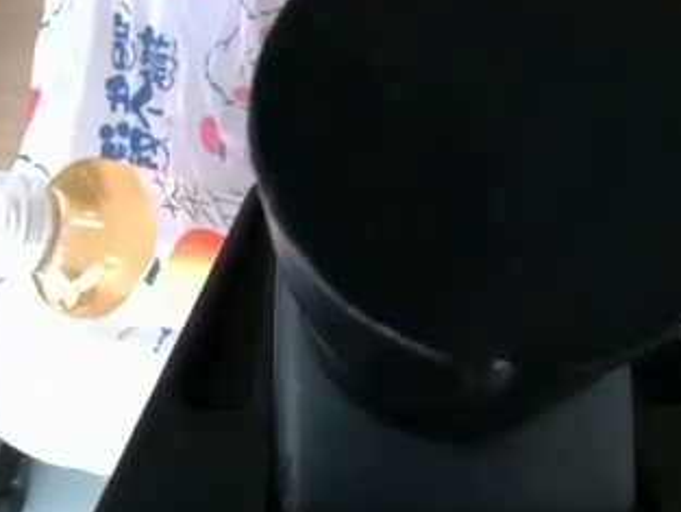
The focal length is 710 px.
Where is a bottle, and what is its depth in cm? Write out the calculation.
Location: (114, 232)
Opposite edges: (67, 313), (110, 160)
Size in pixels = √((110 − 67)² + (313 − 160)²) = 159 px
Physical size ≈ 6.6 cm
Distance from the camera = focal length × physical size / size in pixels = 710 × 6.6 / 159 = 29.5 cm
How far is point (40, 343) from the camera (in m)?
0.345
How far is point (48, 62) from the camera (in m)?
0.384
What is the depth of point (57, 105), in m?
0.382
